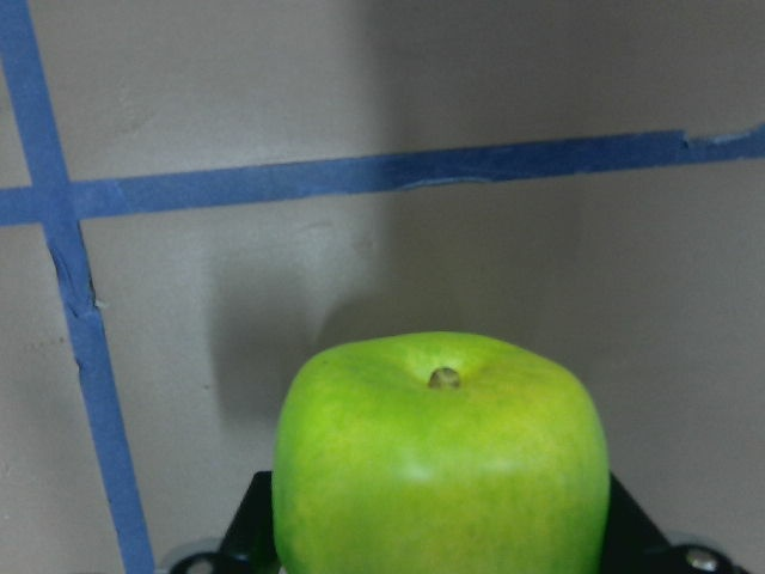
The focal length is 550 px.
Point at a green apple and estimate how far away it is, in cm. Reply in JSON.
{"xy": [445, 453], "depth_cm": 10.7}
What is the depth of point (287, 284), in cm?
16.0
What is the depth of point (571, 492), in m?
0.113
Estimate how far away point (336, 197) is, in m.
0.155
